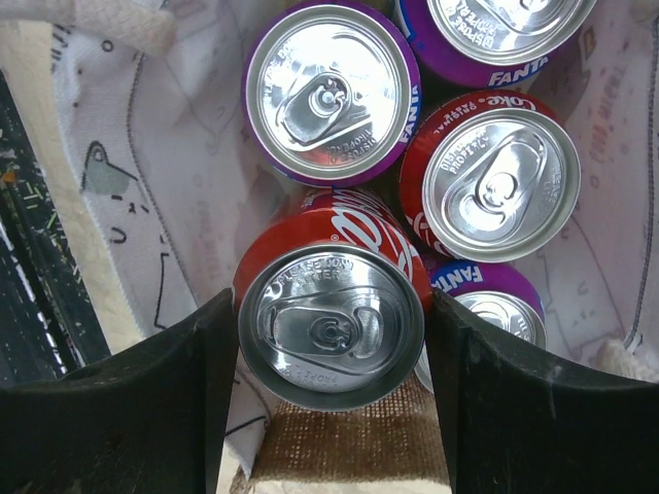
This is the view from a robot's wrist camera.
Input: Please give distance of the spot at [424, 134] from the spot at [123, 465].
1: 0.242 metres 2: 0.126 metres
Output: 2
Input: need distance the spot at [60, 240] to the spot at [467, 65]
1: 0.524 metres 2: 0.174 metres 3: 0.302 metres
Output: 3
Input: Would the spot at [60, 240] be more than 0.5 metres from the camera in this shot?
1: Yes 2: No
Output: 2
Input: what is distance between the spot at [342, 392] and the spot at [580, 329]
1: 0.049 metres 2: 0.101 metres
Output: 2
